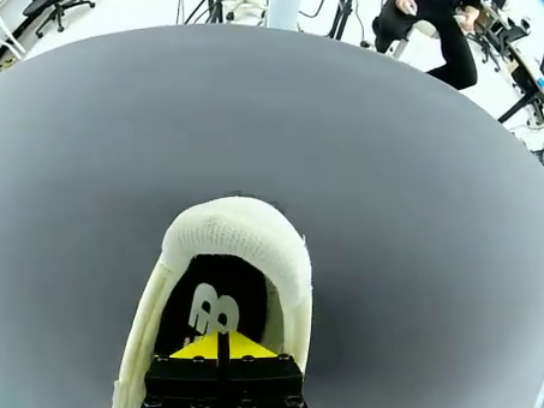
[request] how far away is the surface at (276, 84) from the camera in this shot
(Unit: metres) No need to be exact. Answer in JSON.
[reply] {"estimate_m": 0.23}
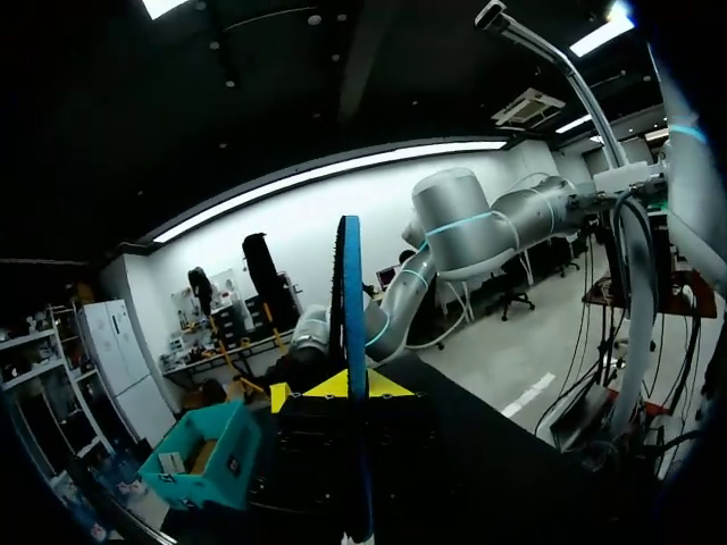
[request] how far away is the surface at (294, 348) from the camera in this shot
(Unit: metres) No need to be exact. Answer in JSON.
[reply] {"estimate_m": 0.44}
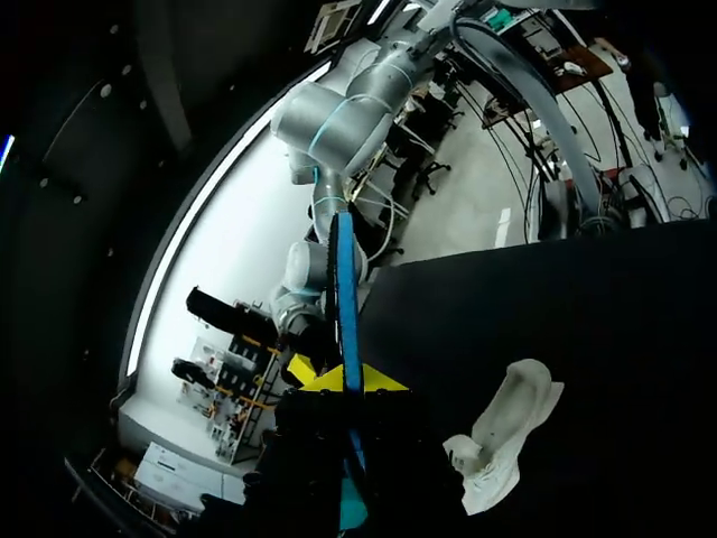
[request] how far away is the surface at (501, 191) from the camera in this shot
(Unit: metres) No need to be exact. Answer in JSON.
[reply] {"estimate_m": 1.68}
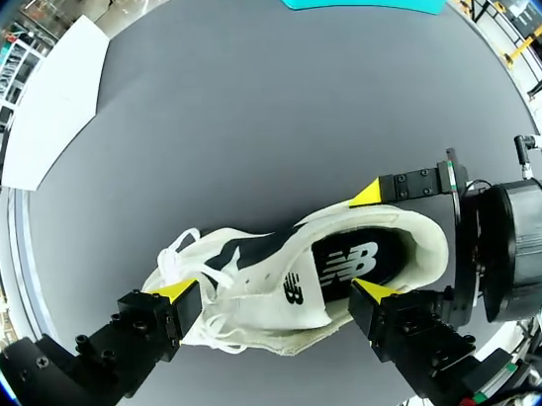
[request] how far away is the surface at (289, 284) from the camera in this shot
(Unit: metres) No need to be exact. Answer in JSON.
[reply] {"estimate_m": 0.12}
